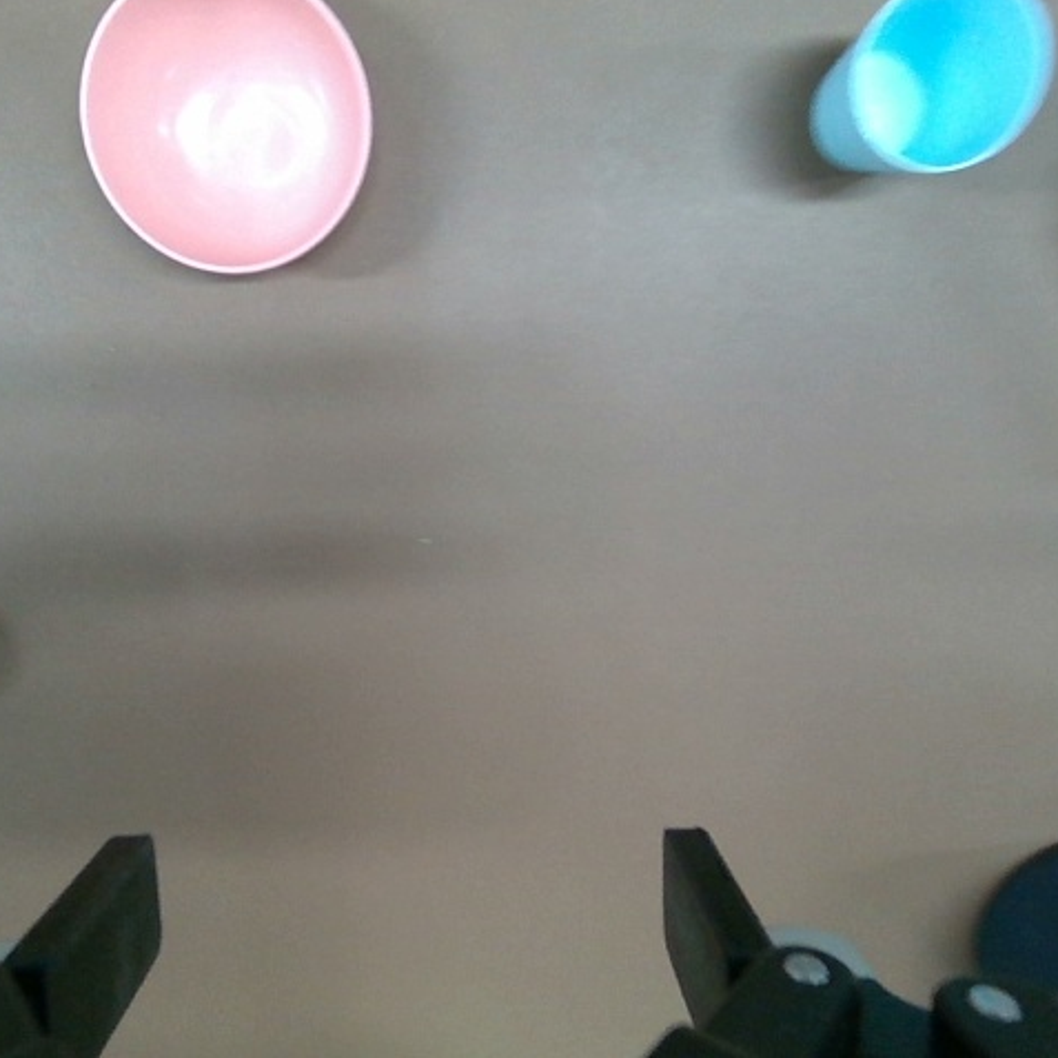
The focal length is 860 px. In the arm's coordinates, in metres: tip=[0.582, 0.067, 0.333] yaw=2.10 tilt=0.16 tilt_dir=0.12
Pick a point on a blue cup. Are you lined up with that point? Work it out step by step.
Blue cup: at (937, 87)
Where the gripper would land: (484, 478)
Offset right in the picture ~ 0.221 m
Offset up in the picture ~ 0.198 m
Picture right, in the arm's axes = (cos(yaw), sin(yaw)) = (cos(2.10), sin(2.10)) = (-0.505, 0.863)
Picture up, in the arm's axes = (-sin(yaw), cos(yaw)) = (-0.863, -0.505)
Move = offset right * picture right + offset up * picture up = 0.221 * (-0.505, 0.863) + 0.198 * (-0.863, -0.505) = (-0.282, 0.091) m
Goal = tip + move = (0.582, 0.067) + (-0.282, 0.091) = (0.300, 0.158) m
Length of the move = sqrt((-0.282)**2 + 0.091**2) = 0.296 m
Lined up (within 0.02 m)? 0.296 >= 0.02, so no
